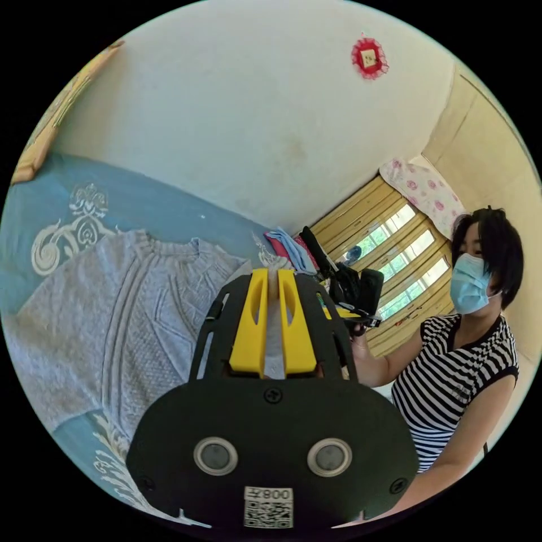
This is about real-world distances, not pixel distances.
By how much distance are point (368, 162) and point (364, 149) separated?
266 millimetres

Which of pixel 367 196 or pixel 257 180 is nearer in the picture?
pixel 257 180

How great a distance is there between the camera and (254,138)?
16.10 inches

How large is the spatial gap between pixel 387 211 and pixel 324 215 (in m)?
0.643

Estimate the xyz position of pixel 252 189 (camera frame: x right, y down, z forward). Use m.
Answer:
(-0.089, -0.375, 0.633)

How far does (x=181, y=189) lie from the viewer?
0.407 metres

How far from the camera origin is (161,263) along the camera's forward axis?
0.227 meters

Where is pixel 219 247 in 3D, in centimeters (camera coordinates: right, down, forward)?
(-14.7, -7.7, 41.6)

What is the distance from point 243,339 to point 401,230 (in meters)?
1.793

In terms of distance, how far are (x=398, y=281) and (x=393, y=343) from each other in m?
0.652

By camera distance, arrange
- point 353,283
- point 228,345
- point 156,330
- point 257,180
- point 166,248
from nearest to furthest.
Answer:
point 228,345
point 156,330
point 166,248
point 257,180
point 353,283

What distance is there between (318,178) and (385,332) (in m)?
1.537

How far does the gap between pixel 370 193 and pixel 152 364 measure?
1857 mm

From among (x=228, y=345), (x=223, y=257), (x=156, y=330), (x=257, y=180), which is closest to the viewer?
(x=228, y=345)

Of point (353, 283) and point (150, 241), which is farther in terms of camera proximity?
point (353, 283)

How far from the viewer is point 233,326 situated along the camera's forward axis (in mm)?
77

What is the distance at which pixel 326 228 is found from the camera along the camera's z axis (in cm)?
147.2

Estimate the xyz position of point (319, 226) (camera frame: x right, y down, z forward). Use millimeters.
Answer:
(470, -494, 1499)

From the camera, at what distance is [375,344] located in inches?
53.09

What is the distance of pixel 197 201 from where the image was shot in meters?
0.453

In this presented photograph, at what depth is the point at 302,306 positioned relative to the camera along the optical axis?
0.088 meters

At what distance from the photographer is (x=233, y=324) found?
0.078 m

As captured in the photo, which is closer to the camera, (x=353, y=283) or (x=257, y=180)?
(x=257, y=180)
